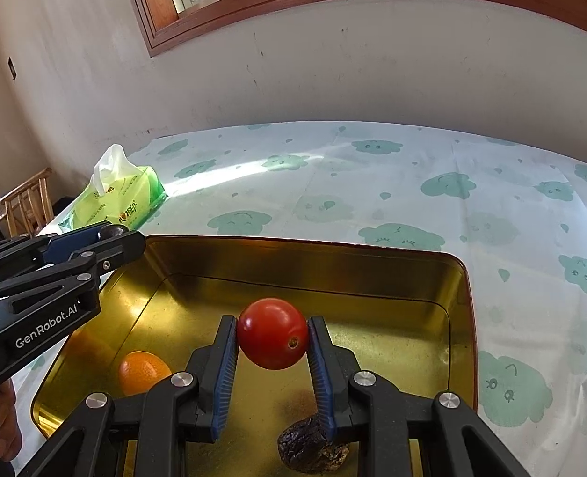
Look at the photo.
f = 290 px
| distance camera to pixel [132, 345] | 7.5 inches |
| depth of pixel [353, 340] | 6.7 inches |
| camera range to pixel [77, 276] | 3.8 inches |
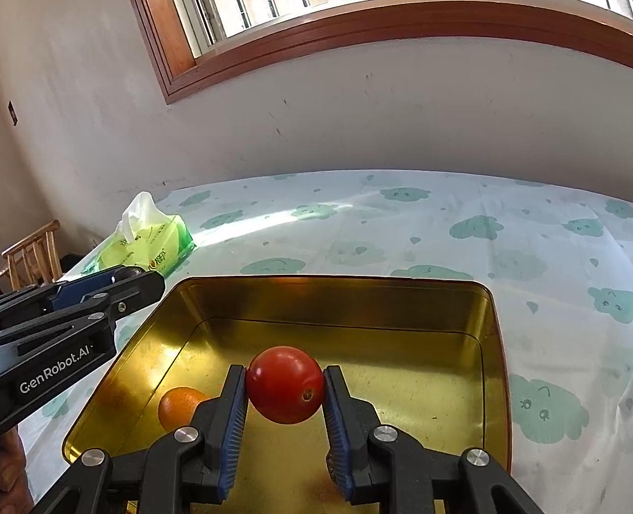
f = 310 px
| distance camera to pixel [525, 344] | 7.1 inches |
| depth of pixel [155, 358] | 8.3 inches |
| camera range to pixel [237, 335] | 9.7 inches |
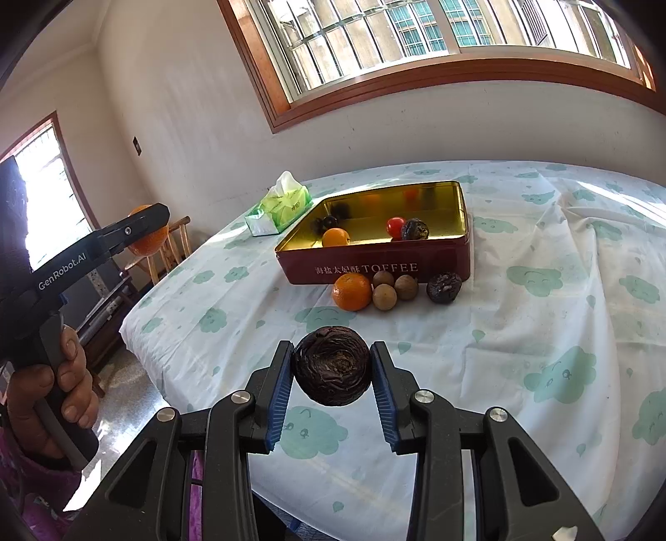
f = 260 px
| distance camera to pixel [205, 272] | 19.6 inches |
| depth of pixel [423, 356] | 7.5 inches |
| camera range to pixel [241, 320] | 12.3 inches |
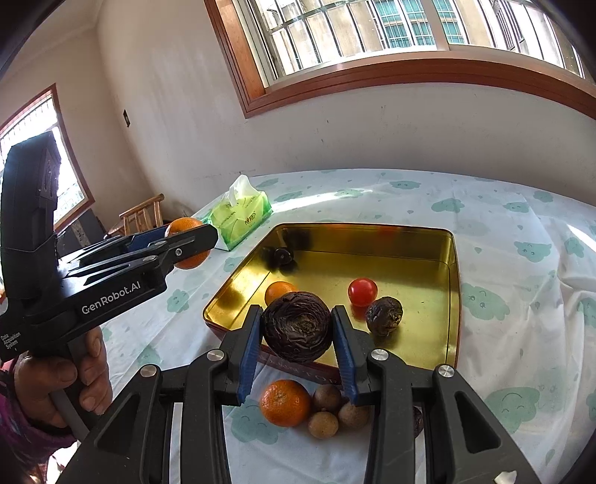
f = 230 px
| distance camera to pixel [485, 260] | 8.6 inches |
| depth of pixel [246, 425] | 6.3 inches |
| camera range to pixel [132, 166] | 81.5 inches |
